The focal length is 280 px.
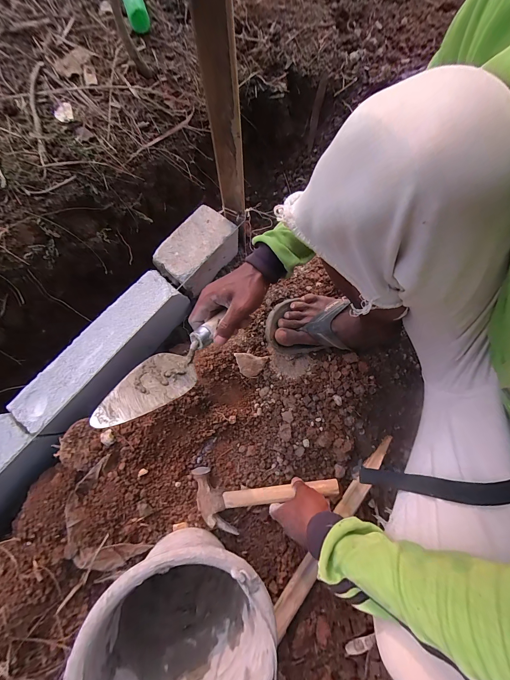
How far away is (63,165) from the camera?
48.6 centimetres

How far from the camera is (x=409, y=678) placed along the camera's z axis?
29.9 centimetres

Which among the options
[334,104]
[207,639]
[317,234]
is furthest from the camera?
[334,104]

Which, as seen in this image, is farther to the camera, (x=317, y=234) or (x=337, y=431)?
(x=337, y=431)

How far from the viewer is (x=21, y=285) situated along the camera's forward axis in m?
0.488

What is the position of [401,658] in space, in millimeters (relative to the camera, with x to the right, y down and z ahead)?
(158, 342, 306)

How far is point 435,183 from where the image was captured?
0.150 meters

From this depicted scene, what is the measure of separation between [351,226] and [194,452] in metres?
0.498

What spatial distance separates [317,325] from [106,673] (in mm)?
584

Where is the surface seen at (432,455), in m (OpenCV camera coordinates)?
(0.230, 0.147, 0.356)

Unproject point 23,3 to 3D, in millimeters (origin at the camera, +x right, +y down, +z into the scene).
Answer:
(-455, -666, 531)

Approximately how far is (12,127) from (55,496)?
25.60 inches

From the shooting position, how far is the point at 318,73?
2.097ft

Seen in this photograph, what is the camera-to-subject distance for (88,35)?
0.556 metres

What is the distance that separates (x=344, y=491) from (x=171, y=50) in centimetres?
99.8

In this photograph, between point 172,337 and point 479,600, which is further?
point 172,337

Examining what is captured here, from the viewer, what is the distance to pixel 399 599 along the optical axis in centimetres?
27.2

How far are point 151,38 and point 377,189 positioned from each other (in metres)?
0.753

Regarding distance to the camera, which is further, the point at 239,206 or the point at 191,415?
the point at 239,206

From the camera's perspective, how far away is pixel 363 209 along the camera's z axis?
17.4 centimetres

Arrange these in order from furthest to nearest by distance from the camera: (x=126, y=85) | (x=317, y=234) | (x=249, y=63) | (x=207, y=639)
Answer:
1. (x=249, y=63)
2. (x=126, y=85)
3. (x=207, y=639)
4. (x=317, y=234)

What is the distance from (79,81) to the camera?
0.529m

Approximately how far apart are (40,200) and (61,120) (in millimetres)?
175
